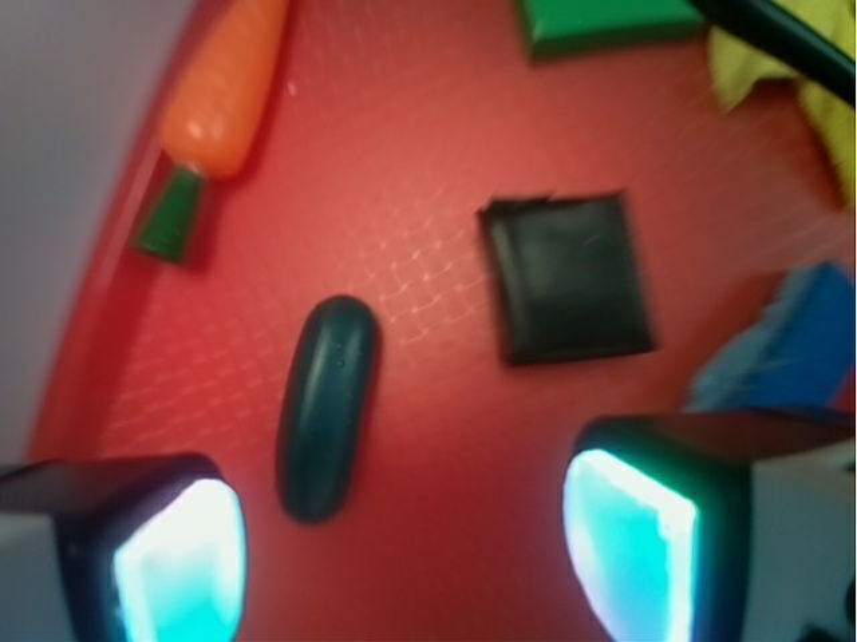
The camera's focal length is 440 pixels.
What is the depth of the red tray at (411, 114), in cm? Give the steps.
Real size ≈ 20.6 cm
Edge pixels: (249, 559), (592, 55)
Apparent size = sqrt((592 - 249)^2 + (559 - 55)^2) = 610 px
Depth = focal length * real size / apparent size = 440 * 20.6 / 610 = 14.9 cm
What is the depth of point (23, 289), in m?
0.15
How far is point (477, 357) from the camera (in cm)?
14.2
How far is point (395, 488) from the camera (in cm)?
14.2
